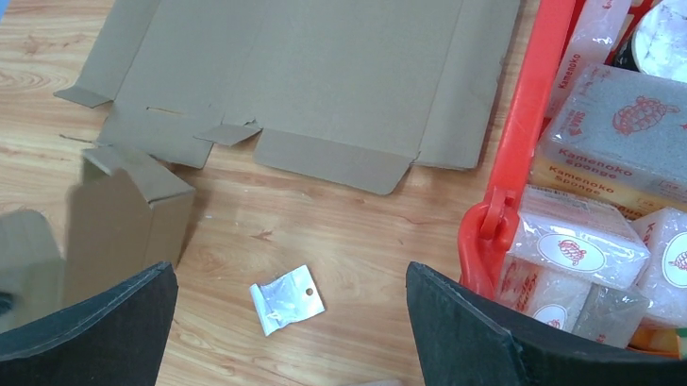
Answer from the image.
To grab the paper box at <360, 80>, do I steer left or right? Tell me briefly.
Right, I think.
Estimate how much forward motion is left before the fingertips draw level with the paper box at <360, 80>. Report lengths in m. Tell me briefly.
About 0.341 m along the axis.
